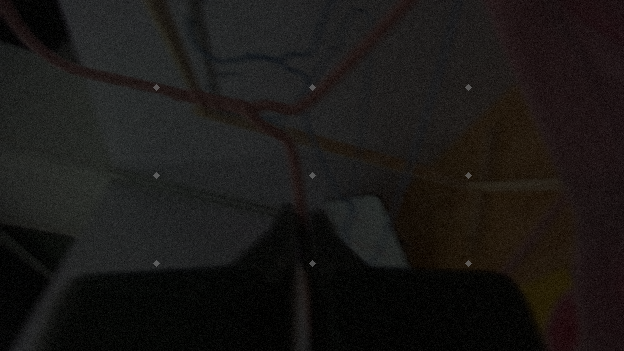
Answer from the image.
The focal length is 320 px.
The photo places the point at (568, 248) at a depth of 0.468 m.
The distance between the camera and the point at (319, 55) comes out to 0.651 m.
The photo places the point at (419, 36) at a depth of 0.596 m.
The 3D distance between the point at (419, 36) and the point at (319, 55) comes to 0.196 m.
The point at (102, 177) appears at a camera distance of 1.206 m.
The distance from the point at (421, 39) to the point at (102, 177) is 1.213 m.
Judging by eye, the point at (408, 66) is 0.649 m from the camera.
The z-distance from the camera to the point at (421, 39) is 0.599 m.
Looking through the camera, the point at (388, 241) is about 0.750 m away.
